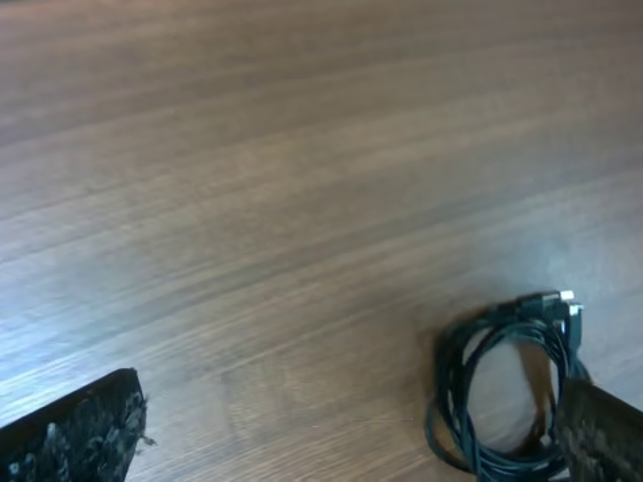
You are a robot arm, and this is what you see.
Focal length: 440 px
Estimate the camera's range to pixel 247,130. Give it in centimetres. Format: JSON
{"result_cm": 31.7}

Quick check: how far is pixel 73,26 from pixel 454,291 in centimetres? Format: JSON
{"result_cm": 32.9}

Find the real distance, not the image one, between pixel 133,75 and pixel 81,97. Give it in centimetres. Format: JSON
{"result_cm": 3.7}

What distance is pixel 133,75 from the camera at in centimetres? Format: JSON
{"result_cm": 31.3}

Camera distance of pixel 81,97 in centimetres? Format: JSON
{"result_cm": 30.5}

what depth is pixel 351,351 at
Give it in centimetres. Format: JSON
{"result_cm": 29.7}

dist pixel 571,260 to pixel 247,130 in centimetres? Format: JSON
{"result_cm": 27.1}

